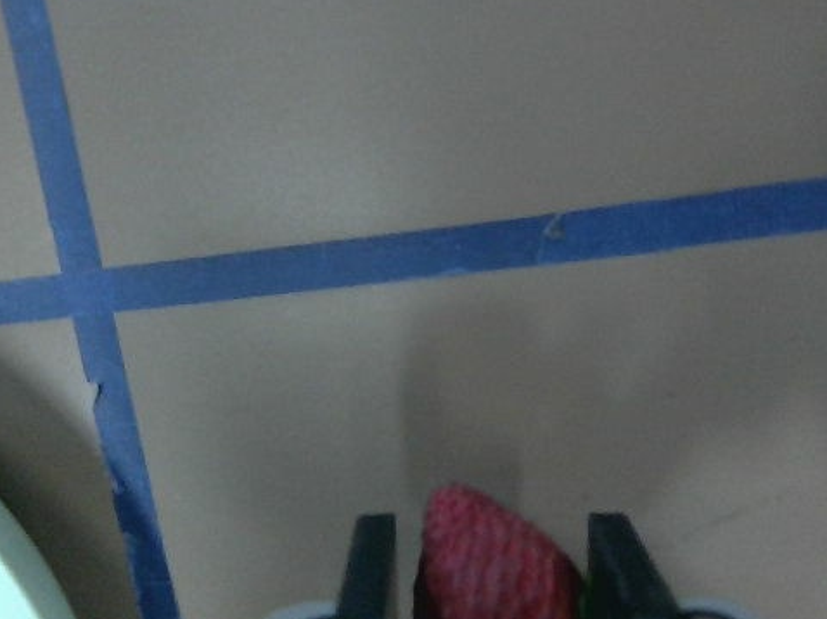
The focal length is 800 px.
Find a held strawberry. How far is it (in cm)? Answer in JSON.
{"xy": [497, 604], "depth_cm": 13.9}
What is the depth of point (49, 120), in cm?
16.5
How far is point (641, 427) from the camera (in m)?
0.16
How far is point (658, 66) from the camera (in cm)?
14.6
